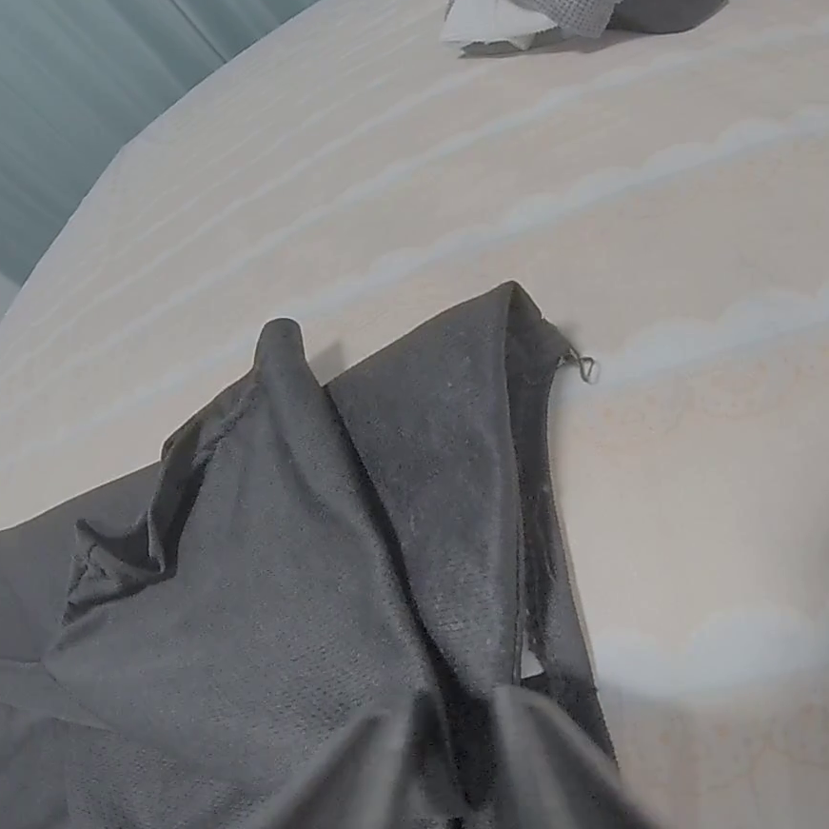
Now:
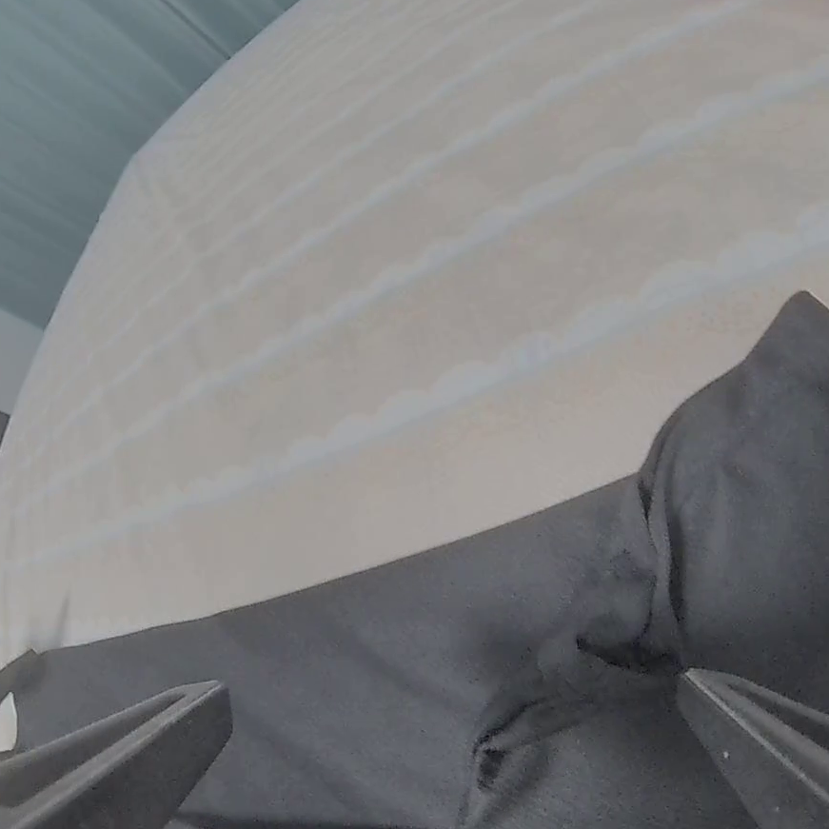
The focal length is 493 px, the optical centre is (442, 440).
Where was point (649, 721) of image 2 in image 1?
[139, 599]
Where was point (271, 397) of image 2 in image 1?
[95, 376]
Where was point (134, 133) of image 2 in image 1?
[133, 123]
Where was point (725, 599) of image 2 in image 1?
[195, 531]
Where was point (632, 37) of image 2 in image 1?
[394, 105]
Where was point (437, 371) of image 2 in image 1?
[162, 367]
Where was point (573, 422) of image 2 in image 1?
[197, 407]
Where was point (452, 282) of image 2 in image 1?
[195, 304]
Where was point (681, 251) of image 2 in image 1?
[299, 290]
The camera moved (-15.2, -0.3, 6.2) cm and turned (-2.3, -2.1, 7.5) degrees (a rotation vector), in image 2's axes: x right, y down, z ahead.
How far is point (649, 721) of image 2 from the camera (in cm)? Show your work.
In image 1: (139, 599)
Lens distortion: too large to triangulate
Estimated depth ~ 10.9 cm
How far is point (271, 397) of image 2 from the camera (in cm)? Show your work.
In image 1: (95, 376)
Lens distortion: too large to triangulate
Estimated depth ~ 25.6 cm
